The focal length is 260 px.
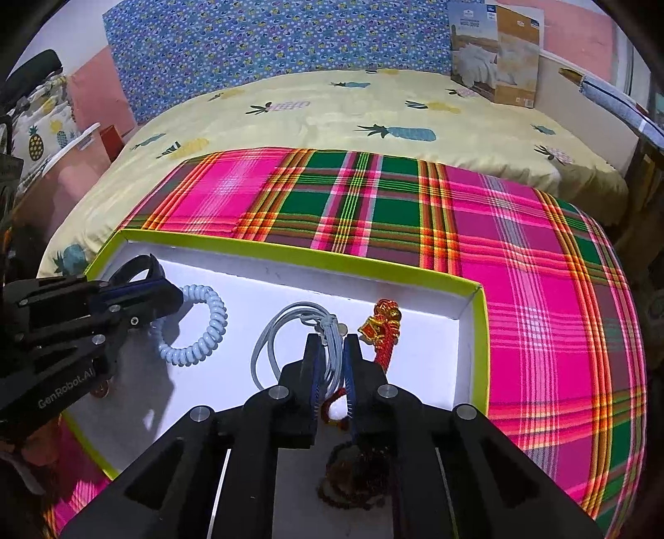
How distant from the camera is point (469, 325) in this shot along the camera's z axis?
0.117 meters

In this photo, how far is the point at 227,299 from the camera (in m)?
0.153

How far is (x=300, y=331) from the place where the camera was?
0.138 meters

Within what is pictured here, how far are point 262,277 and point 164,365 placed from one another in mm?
86

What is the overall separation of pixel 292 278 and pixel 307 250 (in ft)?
0.083

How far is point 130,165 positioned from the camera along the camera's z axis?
540 mm

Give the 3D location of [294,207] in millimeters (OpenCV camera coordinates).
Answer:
(-30, -59, 206)

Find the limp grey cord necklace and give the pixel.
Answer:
(286, 332)

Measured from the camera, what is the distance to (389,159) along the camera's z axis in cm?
24.1

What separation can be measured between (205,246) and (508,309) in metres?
0.202

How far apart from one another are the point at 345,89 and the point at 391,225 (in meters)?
0.852

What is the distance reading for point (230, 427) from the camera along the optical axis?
0.065 m

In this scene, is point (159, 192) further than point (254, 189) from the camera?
Yes

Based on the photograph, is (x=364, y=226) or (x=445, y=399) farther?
(x=364, y=226)

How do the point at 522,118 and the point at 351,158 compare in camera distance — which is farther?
the point at 522,118

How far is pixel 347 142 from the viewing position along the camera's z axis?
42.8 centimetres

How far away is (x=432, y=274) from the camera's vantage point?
0.387ft

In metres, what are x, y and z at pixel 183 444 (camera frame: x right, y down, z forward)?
(-0.042, 0.048, 0.053)
